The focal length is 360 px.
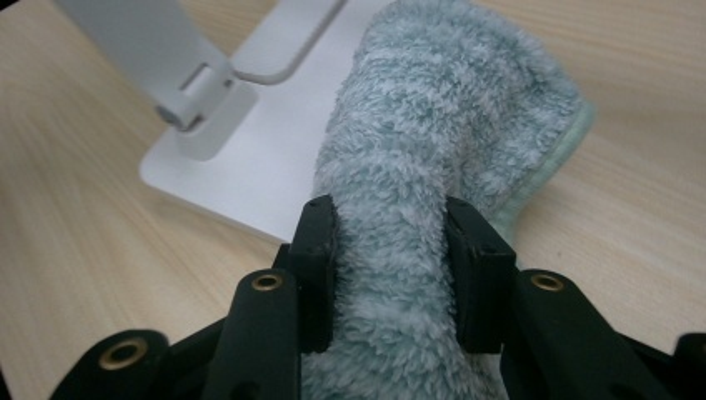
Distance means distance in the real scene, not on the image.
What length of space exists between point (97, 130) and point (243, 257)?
0.148 metres

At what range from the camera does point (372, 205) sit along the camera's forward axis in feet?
0.264

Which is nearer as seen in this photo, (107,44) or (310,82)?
(107,44)

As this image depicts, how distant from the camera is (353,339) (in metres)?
0.066

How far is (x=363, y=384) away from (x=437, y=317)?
0.058ft

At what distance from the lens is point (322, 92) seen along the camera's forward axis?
0.186 m

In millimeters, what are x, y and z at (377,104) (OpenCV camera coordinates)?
(6, -24, 92)

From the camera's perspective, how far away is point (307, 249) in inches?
2.55

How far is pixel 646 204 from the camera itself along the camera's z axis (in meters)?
0.135

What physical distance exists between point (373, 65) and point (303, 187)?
0.244 feet

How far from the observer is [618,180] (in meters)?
0.142

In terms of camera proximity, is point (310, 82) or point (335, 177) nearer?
point (335, 177)

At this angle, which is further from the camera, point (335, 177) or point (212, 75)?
point (212, 75)

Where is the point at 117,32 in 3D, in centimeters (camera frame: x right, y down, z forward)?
(-8.6, -6.1, 13.2)

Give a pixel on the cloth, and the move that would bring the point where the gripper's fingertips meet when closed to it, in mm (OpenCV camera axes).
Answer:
(442, 125), offset (14, -25, -22)

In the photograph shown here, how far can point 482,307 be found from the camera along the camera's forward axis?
0.067 meters

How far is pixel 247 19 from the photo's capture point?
10.18 inches
